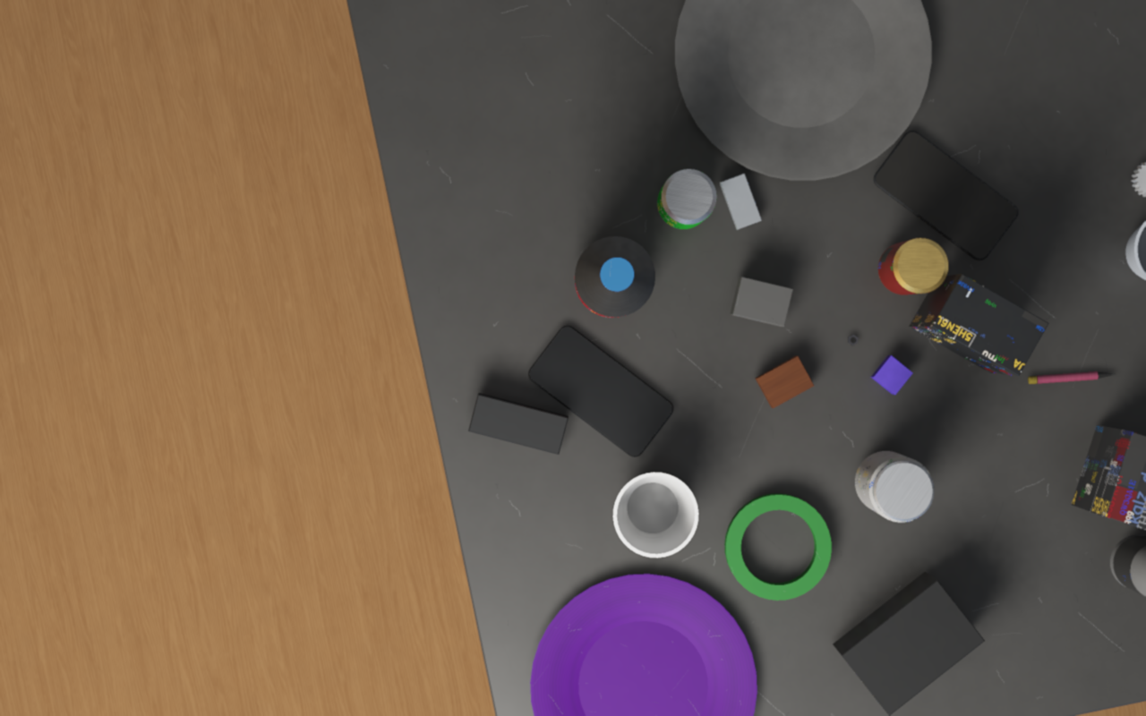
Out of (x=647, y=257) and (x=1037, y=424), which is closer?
(x=647, y=257)

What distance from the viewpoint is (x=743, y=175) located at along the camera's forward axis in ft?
8.666

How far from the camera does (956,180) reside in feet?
8.700

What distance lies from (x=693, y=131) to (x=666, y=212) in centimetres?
16.0

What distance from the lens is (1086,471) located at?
8.666 feet

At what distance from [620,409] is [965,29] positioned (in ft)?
1.700

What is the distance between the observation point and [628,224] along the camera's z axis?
2.661 metres

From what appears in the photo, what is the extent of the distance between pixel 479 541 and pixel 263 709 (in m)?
0.947

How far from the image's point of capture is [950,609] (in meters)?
2.574

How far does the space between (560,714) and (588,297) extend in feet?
1.509

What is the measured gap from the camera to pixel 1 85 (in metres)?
3.501

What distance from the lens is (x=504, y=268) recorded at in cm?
266.1

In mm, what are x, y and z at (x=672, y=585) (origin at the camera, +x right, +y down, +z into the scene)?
(100, 229, 2650)

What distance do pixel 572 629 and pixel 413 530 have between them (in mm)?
882

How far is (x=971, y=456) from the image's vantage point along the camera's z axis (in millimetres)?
2663

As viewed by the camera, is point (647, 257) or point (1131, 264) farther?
point (1131, 264)

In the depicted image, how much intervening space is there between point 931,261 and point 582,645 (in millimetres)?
525

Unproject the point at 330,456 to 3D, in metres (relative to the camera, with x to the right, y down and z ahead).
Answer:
(-0.322, 0.132, 3.507)

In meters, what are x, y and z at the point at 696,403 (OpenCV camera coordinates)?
(0.124, 0.046, 2.663)

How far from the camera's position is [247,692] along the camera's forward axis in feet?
11.518
